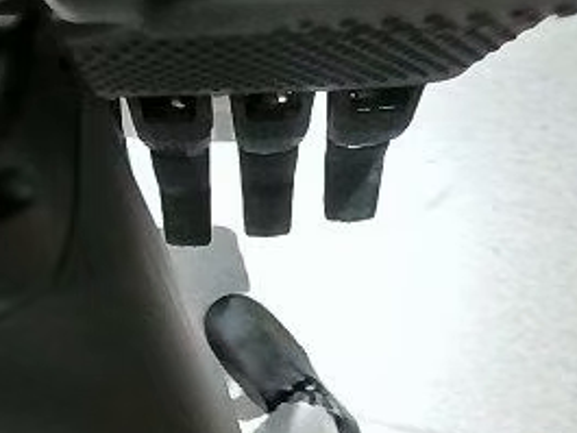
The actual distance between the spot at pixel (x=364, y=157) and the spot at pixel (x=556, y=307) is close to 58.2 cm.
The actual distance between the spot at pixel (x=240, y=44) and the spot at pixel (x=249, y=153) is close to 8.4 cm.
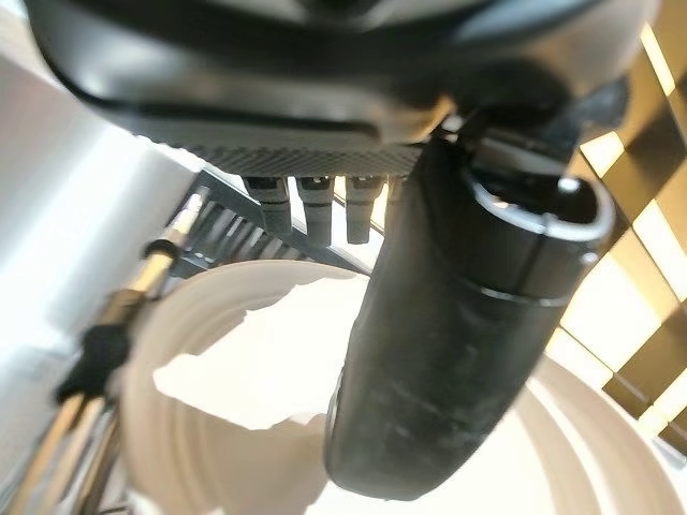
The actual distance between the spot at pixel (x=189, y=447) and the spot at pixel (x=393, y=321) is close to 9.5 cm.
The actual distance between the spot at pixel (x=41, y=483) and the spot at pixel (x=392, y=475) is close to 8.5 cm.
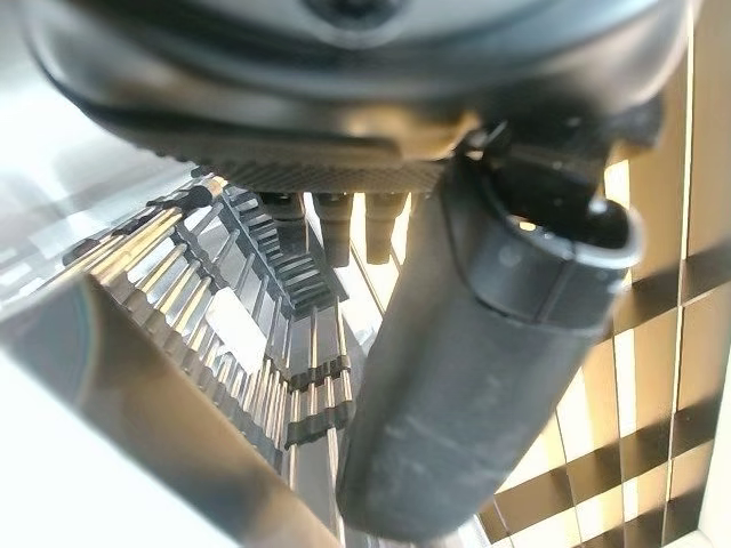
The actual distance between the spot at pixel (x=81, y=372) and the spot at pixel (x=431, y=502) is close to 7.9 cm.
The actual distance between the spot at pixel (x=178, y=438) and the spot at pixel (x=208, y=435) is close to 1.3 cm.
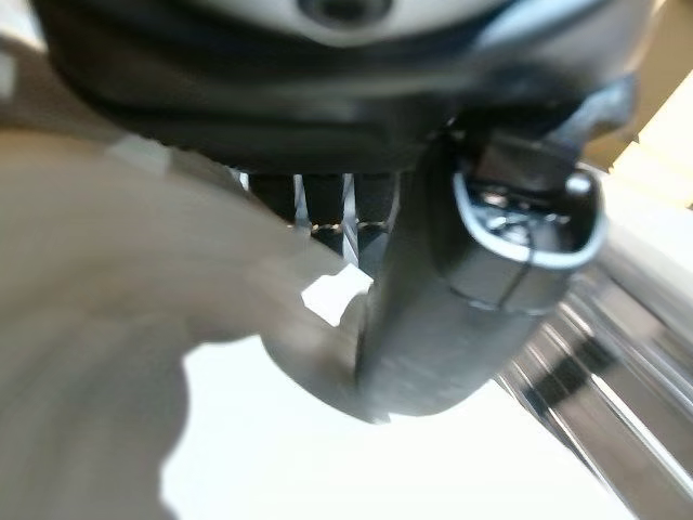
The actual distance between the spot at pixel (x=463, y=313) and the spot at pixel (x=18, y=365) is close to 9.4 cm.
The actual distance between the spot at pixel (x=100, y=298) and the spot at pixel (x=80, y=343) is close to 1.3 cm.
